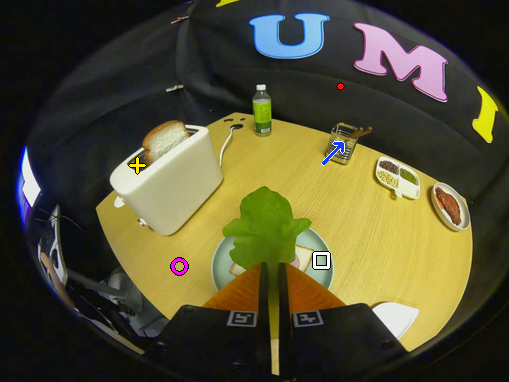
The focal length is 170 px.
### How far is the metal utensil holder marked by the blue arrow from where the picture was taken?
approximately 42.5 cm

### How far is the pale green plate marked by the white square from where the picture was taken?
approximately 25.4 cm

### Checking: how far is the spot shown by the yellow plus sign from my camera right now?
approximately 27.0 cm

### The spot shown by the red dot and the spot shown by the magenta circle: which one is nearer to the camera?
the spot shown by the magenta circle

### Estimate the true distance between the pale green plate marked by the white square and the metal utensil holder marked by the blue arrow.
approximately 36.0 cm

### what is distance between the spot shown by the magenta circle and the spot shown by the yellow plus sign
approximately 23.0 cm

